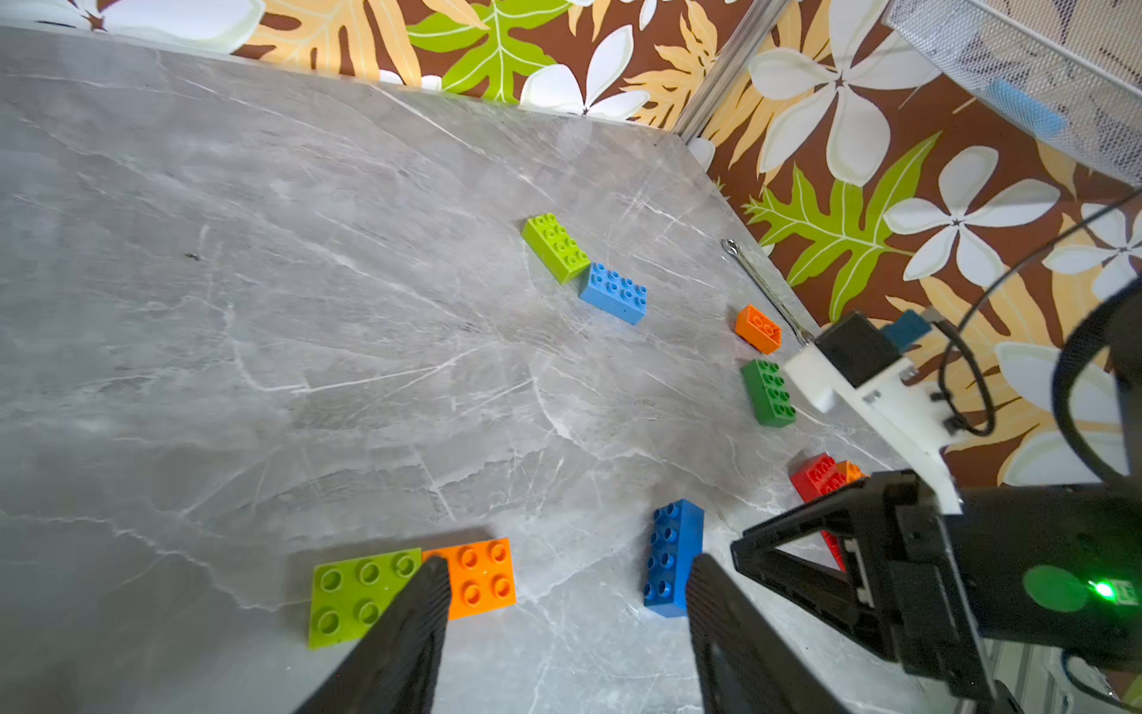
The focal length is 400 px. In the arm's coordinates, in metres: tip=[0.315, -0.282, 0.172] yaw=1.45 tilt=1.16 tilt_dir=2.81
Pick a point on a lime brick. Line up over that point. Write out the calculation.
Lime brick: pixel (549, 239)
Going straight down, the gripper lands at: (437, 632)
Gap right in the picture ≈ 0.042 m
Gap up in the picture ≈ 0.286 m
Picture right, in the arm's axes = (cos(yaw), sin(yaw)) = (cos(1.45), sin(1.45)) = (0.121, 0.993)
Picture up, in the arm's axes = (-sin(yaw), cos(yaw)) = (-0.993, 0.121)
Move = gap right * picture right + gap up * picture up = 0.042 * (0.121, 0.993) + 0.286 * (-0.993, 0.121) = (-0.279, 0.076) m
New position = tip + move = (0.315, -0.282) + (-0.279, 0.076) = (0.036, -0.206) m
Distance to move = sqrt((-0.279)^2 + 0.076^2) = 0.289 m
Already lined up (within 0.02 m)? 0.289 >= 0.02, so no
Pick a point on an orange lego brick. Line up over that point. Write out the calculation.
Orange lego brick: pixel (482, 576)
Going straight down, the gripper lands at: (437, 632)
Gap right in the picture ≈ 0.015 m
Gap up in the picture ≈ 0.023 m
Picture right, in the arm's axes = (cos(yaw), sin(yaw)) = (cos(1.45), sin(1.45)) = (0.121, 0.993)
Picture up, in the arm's axes = (-sin(yaw), cos(yaw)) = (-0.993, 0.121)
Move = gap right * picture right + gap up * picture up = 0.015 * (0.121, 0.993) + 0.023 * (-0.993, 0.121) = (-0.021, 0.018) m
New position = tip + move = (0.315, -0.282) + (-0.021, 0.018) = (0.294, -0.264) m
Distance to move = sqrt((-0.021)^2 + 0.018^2) = 0.028 m
Already lined up (within 0.02 m)? 0.028 >= 0.02, so no
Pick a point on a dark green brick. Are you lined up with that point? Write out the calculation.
Dark green brick: pixel (775, 412)
Going straight down, the gripper lands at: (437, 632)
Gap right in the picture ≈ 0.292 m
Gap up in the picture ≈ 0.176 m
Picture right, in the arm's axes = (cos(yaw), sin(yaw)) = (cos(1.45), sin(1.45)) = (0.121, 0.993)
Picture up, in the arm's axes = (-sin(yaw), cos(yaw)) = (-0.993, 0.121)
Move = gap right * picture right + gap up * picture up = 0.292 * (0.121, 0.993) + 0.176 * (-0.993, 0.121) = (-0.139, 0.311) m
New position = tip + move = (0.315, -0.282) + (-0.139, 0.311) = (0.176, 0.029) m
Distance to move = sqrt((-0.139)^2 + 0.311^2) = 0.341 m
Lined up (within 0.02 m)? 0.341 >= 0.02, so no
